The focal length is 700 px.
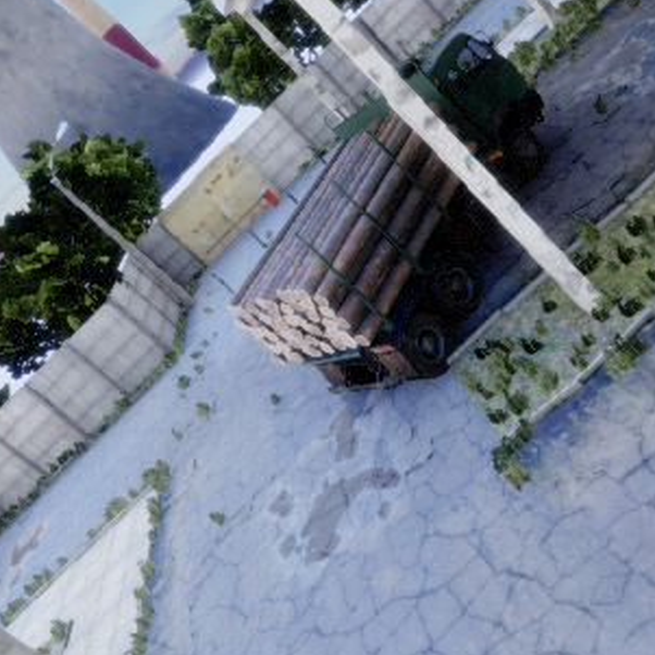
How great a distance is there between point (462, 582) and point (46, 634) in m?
14.2

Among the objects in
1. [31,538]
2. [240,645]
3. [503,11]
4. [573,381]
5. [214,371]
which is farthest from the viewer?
[503,11]

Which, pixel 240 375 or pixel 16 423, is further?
pixel 16 423

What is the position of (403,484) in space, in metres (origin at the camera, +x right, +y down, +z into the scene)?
(1.24, 2.64, 12.69)

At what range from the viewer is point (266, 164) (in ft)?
118

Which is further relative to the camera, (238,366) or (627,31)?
(238,366)

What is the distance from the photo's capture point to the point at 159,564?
56.6ft

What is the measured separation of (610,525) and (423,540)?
3064 millimetres

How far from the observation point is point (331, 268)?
12336mm

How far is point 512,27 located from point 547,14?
4.14m

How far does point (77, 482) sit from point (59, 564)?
6238mm

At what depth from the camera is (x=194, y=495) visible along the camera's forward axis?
18.7 metres

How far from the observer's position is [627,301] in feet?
36.9

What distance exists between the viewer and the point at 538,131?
18378mm

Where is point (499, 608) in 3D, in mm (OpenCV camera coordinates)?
(2114, 3495, 9606)

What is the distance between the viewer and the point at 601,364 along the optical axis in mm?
11101

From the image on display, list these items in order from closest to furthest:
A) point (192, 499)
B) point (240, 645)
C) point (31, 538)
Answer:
point (240, 645) < point (192, 499) < point (31, 538)

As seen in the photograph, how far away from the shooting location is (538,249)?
1132cm

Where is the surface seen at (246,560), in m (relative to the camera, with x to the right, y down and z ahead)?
(-1.73, 4.64, 14.70)

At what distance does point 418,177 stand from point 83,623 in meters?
14.0

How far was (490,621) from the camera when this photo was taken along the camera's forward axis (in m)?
9.57

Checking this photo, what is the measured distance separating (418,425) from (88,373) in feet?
67.6

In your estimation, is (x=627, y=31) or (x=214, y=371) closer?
(x=627, y=31)
